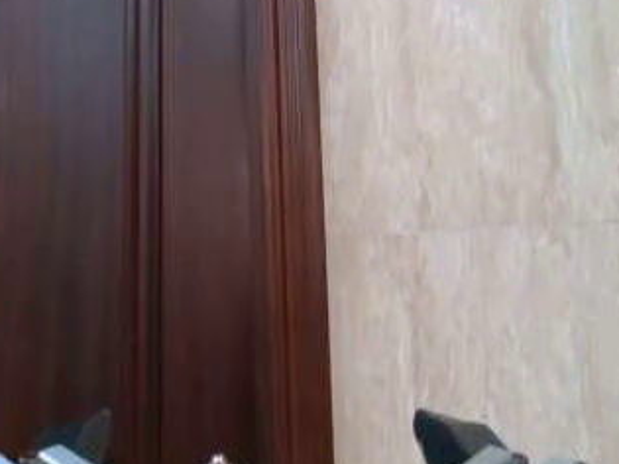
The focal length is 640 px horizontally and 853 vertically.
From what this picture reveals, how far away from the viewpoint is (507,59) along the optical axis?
25.85 inches

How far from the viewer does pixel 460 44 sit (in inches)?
25.76

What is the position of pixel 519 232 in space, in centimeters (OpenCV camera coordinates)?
(19.6, 0.0, 63.3)

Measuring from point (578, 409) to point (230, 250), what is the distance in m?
0.335

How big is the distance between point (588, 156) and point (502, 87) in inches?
3.71

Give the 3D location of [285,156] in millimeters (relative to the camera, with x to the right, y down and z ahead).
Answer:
(-23, -53, 590)

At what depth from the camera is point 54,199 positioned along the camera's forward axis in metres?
0.614

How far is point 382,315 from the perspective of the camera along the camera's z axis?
24.03 inches

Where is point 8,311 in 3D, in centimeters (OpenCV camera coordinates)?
(-29.4, 5.8, 59.4)

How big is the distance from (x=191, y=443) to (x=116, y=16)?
335 mm

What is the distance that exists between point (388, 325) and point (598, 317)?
19.4cm

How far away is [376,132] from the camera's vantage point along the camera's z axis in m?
0.636

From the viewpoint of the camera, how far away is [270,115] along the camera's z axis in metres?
0.590

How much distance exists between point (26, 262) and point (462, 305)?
0.421 m

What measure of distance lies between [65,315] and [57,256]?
4.5 cm

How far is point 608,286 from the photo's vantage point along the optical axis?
24.89 inches

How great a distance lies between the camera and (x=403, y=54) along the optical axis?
0.649 meters

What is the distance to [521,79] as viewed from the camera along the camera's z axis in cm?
65.5
